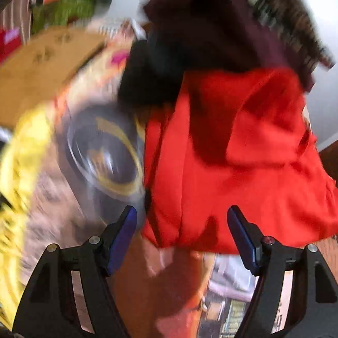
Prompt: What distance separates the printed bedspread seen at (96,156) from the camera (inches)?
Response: It's 5.8in away.

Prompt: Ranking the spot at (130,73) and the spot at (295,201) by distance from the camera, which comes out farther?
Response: Farther: the spot at (130,73)

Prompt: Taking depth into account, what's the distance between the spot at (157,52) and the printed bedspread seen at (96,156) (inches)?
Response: I'd say 4.9in.

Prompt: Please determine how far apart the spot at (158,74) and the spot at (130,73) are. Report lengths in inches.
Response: Around 1.8in, point to point.

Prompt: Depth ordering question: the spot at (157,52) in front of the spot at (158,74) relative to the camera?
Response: Yes.

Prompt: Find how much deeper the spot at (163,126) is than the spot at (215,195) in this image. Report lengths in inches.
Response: Around 1.1in deeper.

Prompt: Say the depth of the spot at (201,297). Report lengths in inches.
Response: 5.0in from the camera.

